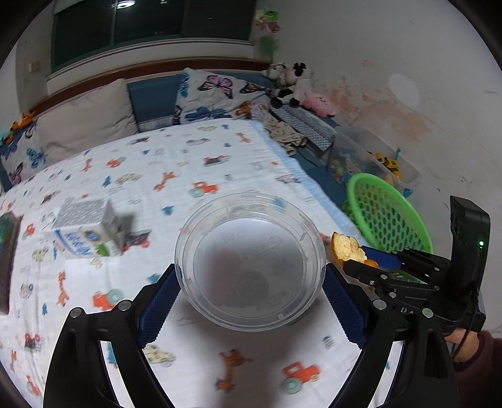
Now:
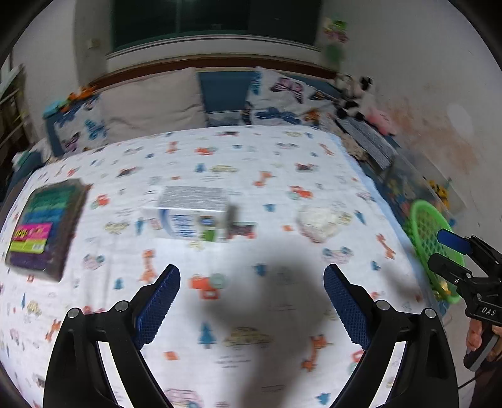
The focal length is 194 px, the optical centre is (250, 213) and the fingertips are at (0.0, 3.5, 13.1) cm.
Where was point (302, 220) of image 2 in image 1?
[201, 219]
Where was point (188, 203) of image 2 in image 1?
[73, 220]
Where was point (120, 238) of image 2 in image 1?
[42, 265]
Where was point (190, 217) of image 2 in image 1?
[78, 234]
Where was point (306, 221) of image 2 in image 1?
[205, 219]
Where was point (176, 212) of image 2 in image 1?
[66, 231]
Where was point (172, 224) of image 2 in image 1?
[70, 243]
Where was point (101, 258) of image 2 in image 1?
[31, 287]
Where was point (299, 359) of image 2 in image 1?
[212, 379]
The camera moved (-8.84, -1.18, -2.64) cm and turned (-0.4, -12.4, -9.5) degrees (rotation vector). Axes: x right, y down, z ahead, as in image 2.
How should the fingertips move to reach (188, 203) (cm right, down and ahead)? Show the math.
In image 1: (73, 220)
Lens distortion: too large to triangulate
Depth ≈ 21.4 cm
Right of the camera ≈ -7.2 cm
Down from the camera ≈ -1.2 cm
From the fingertips = (right, down, depth) - fingertips = (-7.2, -1.2, 21.4) - (0.0, 3.5, 13.1) = (-7.2, -4.7, 8.3) cm
Between the fingers? no
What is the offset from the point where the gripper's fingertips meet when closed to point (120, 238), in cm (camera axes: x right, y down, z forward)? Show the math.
In image 1: (42, 265)
Lens distortion: too large to triangulate
Depth ≈ 24.6 cm
Right of the camera ≈ -19.9 cm
Down from the camera ≈ 3.8 cm
From the fingertips = (right, down, depth) - fingertips = (-19.9, 3.8, 24.6) - (0.0, 3.5, 13.1) = (-19.9, 0.3, 11.5) cm
Between the fingers? no
